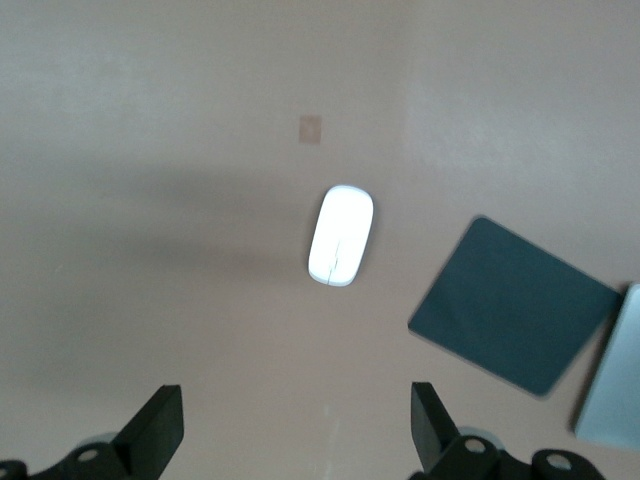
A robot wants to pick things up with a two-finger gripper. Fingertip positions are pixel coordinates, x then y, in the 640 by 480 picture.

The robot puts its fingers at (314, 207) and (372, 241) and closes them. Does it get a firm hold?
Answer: Yes

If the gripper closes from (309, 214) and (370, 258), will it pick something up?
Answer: Yes

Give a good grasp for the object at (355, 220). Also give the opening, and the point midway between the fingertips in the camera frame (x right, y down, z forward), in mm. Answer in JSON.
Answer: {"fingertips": [[306, 228], [372, 245]], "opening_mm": 79, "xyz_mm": [19, -8, 448]}

